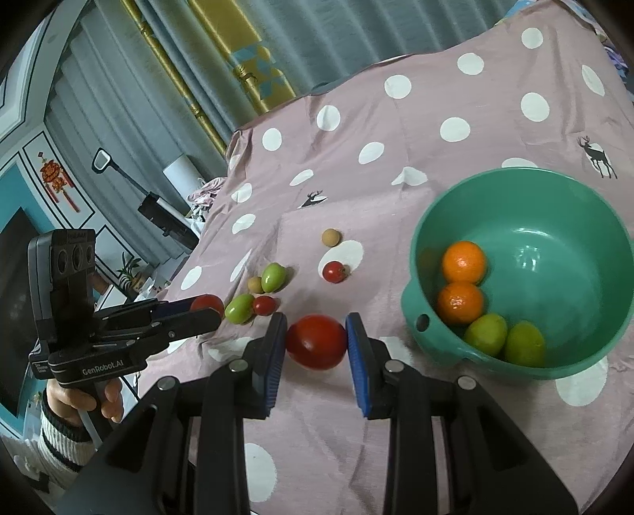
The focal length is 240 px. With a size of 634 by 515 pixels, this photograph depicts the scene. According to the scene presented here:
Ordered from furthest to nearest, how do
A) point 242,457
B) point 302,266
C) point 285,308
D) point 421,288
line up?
point 302,266 → point 285,308 → point 421,288 → point 242,457

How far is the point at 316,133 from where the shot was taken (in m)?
0.59

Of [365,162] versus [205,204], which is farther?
[205,204]

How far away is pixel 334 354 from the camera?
108mm

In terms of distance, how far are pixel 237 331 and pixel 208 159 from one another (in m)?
1.23

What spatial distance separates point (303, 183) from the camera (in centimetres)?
58.6

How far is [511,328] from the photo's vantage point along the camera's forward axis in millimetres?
139

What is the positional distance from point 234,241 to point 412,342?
463 mm

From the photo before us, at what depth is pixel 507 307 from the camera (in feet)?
0.56

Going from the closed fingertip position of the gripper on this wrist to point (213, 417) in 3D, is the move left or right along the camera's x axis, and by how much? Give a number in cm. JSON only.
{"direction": "left", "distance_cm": 3.0}

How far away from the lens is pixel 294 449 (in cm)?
16.5

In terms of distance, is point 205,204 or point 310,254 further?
point 205,204

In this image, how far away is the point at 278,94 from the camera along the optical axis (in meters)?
0.90

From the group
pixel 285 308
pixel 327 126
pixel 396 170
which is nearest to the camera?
pixel 285 308

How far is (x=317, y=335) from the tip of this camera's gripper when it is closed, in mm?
22

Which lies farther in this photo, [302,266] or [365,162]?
[365,162]

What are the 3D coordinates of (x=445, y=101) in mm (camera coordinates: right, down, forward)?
(281, -347, 401)

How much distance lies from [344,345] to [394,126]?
1.739ft

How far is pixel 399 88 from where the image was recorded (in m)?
0.45

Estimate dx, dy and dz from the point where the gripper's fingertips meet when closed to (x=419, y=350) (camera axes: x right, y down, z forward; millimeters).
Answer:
(75, 33, 34)

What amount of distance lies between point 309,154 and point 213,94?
0.68 m

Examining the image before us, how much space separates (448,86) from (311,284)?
20.55 inches

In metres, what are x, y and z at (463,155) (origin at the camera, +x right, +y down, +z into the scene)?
(0.261, -0.185, 0.353)

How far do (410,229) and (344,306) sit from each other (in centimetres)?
12.0

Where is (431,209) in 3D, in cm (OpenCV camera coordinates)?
(10.2, -4.4, 20.1)

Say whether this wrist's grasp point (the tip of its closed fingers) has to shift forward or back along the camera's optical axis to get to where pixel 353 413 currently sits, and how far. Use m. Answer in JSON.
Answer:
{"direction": "forward", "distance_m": 0.025}

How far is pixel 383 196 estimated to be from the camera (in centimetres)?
33.9
